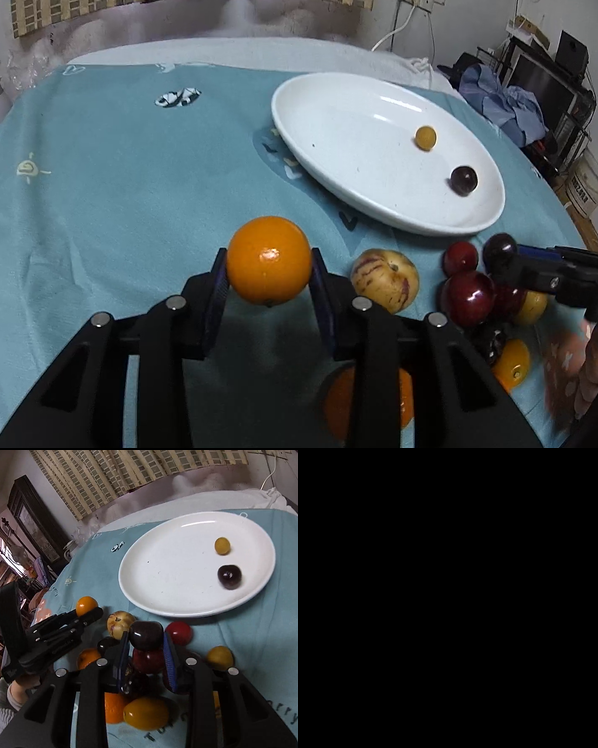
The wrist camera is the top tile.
1. How far should the jaws open to grab the orange @ (269, 260)? A rough figure will do.
I'd put it at 4 cm.
